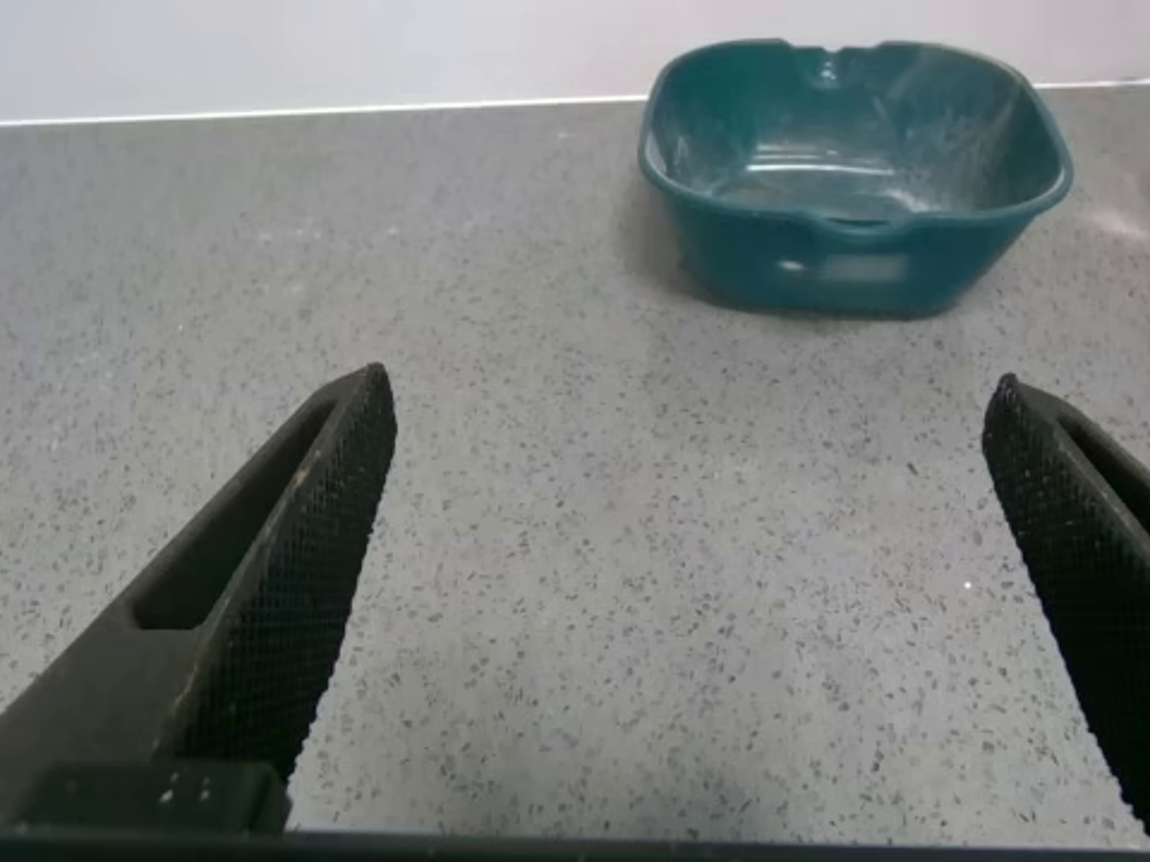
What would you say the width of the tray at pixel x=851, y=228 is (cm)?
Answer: Roughly 19.8 cm
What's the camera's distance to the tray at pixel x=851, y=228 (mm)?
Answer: Roughly 354 mm
